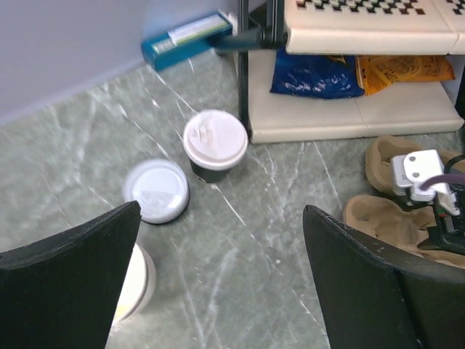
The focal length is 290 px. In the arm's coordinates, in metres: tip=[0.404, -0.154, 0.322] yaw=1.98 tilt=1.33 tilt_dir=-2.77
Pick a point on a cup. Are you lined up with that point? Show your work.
Cup: pixel (215, 139)
Spot straight below the gripper: (198, 275)
Gap right in the image ≈ 0.008 m
Gap up in the image ≈ 0.164 m
Image right, in the arm's axes = (cos(yaw), sin(yaw)) = (cos(1.98), sin(1.98)) = (-0.398, 0.917)
Image up, in the arm's axes = (-sin(yaw), cos(yaw)) = (-0.917, -0.398)
Move = gap right × image right + gap up × image up = 0.008 × (-0.398, 0.917) + 0.164 × (-0.917, -0.398) = (-0.154, -0.058) m
Target = tip + move = (0.404, -0.154) + (-0.154, -0.058) = (0.250, -0.212) m
Distance to move = √((-0.154)² + (-0.058)²) = 0.165 m
Lined up (within 0.02 m)? 0.165 ≥ 0.02, so no
